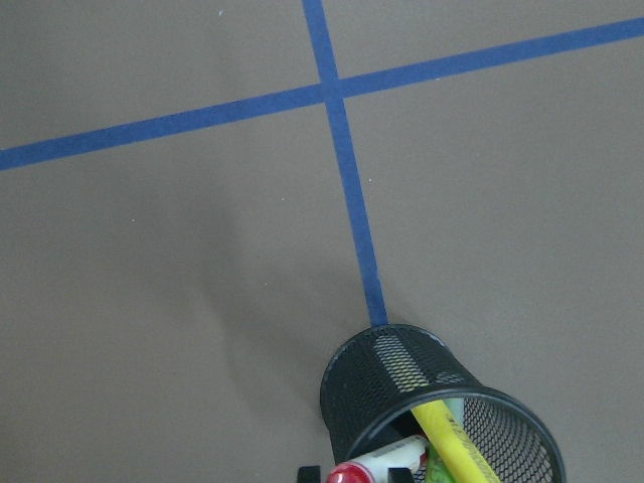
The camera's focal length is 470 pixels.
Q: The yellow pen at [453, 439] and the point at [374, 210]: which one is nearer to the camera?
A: Looks like the yellow pen at [453, 439].
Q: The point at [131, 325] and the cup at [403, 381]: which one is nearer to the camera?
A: Looks like the cup at [403, 381].
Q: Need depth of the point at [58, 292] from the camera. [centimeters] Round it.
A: About 25 centimeters.
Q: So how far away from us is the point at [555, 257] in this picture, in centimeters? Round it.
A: 27 centimeters, roughly.
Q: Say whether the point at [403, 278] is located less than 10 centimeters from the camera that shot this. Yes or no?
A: No
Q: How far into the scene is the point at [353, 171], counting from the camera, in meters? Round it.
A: About 0.25 meters.
